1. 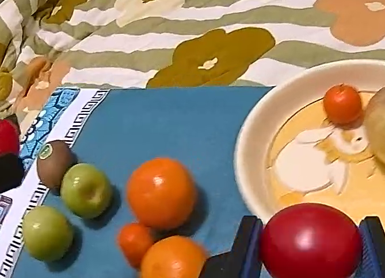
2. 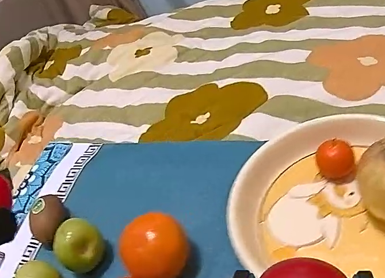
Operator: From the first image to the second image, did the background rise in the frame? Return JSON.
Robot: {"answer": "no"}
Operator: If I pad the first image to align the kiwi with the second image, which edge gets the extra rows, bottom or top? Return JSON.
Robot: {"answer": "top"}
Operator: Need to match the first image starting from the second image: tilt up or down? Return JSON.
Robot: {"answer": "down"}
